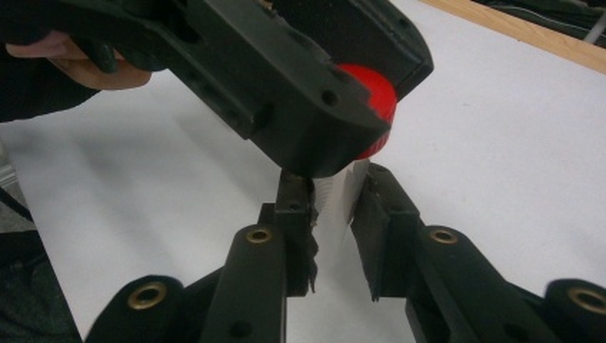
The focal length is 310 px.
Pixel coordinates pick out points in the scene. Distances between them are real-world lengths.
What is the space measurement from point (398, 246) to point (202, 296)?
0.153 ft

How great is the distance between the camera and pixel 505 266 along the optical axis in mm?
206

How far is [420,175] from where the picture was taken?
0.253m

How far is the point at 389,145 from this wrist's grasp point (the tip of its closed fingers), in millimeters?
177

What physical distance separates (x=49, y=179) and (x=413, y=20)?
0.431 m

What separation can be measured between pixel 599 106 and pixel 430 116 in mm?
164

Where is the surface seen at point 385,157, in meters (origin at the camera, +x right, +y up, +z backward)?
(0.070, 0.011, -0.265)

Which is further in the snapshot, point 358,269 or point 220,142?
point 220,142

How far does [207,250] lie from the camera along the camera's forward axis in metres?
0.216

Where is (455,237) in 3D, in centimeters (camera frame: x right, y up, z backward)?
(3.5, -1.5, -7.0)

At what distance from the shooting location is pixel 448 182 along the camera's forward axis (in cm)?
24.8

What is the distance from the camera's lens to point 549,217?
8.95 inches

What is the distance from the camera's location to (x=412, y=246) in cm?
7.5

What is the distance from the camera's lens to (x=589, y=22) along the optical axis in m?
1.517

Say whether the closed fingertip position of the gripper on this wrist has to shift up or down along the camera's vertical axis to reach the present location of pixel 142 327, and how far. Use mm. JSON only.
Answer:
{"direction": "down", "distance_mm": 19}

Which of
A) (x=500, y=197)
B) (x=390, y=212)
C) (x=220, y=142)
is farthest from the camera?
(x=220, y=142)

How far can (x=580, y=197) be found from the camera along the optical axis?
237mm

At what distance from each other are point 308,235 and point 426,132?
0.776ft

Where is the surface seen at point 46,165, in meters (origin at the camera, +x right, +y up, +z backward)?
(-0.219, 0.005, -0.263)

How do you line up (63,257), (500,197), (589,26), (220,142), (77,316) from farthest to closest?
(589,26)
(220,142)
(500,197)
(63,257)
(77,316)

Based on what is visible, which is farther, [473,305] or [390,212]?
[390,212]

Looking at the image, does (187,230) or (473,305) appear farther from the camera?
(187,230)

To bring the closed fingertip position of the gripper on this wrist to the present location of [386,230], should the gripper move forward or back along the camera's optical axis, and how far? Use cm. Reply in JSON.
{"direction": "back", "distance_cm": 3.8}

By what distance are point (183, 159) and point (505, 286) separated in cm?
25.4

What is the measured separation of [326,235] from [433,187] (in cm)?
18.0

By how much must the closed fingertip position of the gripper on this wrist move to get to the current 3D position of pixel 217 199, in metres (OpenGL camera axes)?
(-0.074, -0.015, -0.129)

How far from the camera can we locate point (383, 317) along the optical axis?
189 mm
